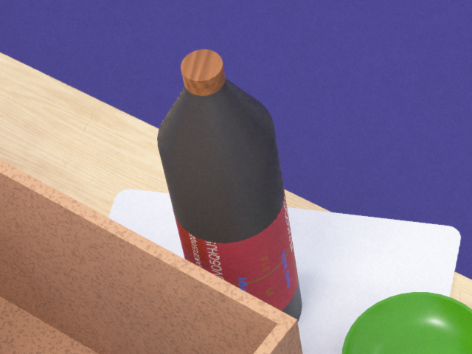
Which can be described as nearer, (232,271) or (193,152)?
(193,152)

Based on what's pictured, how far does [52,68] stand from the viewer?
2621 millimetres

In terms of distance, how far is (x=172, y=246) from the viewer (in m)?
1.580

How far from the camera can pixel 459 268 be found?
2325 mm

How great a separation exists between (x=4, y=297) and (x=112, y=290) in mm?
193

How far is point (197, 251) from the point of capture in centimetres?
140.7

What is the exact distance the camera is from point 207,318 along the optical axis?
132.5cm

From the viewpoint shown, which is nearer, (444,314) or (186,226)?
(186,226)

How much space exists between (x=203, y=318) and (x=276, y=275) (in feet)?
0.415

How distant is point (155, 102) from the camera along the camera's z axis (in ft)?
8.390

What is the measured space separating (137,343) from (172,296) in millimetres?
125

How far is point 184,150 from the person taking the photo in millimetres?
1320

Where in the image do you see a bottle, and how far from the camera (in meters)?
(228, 184), 1.327 meters

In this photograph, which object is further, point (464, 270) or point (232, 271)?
point (464, 270)

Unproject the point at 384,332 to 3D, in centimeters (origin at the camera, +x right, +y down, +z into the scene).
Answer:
(12.2, 12.8, 149.2)

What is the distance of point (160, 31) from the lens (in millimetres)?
2640

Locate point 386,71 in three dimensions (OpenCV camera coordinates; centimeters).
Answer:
(21.1, -14.7, 254.2)

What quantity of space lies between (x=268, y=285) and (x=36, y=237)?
0.613ft
